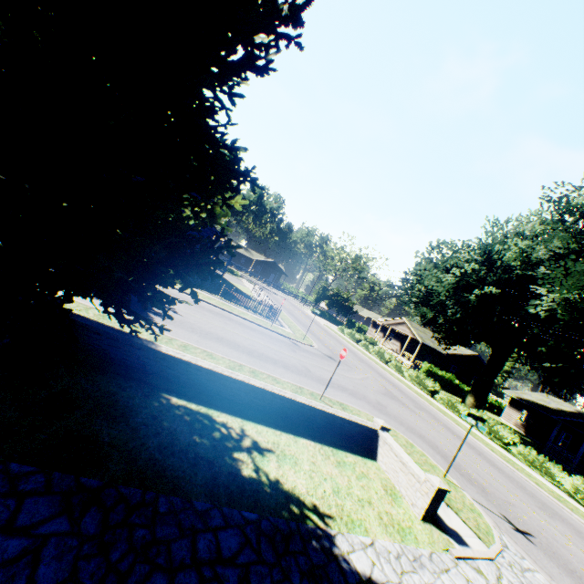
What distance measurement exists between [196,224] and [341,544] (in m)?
6.89

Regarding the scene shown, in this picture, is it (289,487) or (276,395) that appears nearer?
(289,487)

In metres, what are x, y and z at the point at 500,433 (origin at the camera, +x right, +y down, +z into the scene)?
(14.88, 10.13, 20.84)

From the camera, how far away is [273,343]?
57.1 ft

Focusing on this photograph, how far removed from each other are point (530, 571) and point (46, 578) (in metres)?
10.4

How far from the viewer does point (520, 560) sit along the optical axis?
7.59 m

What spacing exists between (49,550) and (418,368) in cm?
4517

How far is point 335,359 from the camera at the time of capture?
73.2 feet

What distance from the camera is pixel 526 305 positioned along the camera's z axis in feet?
79.6

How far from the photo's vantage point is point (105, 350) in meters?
7.02

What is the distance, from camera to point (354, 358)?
27.7 m

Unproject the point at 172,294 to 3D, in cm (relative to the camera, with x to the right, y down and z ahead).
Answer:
(-695, 13, 1691)

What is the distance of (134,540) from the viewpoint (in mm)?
3688

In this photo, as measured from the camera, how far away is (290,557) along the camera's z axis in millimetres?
4512

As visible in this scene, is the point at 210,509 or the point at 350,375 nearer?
the point at 210,509

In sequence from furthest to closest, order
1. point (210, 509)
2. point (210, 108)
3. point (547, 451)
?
point (547, 451) > point (210, 509) > point (210, 108)

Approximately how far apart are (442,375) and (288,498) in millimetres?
39746

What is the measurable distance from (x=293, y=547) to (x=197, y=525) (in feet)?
5.36

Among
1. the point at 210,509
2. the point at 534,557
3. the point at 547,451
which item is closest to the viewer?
the point at 210,509

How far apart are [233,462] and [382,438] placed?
5.44 metres

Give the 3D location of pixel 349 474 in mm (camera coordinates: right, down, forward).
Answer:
(1494, 4768, 7648)

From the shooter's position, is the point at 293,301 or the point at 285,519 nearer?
the point at 285,519

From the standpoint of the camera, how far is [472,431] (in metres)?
20.9
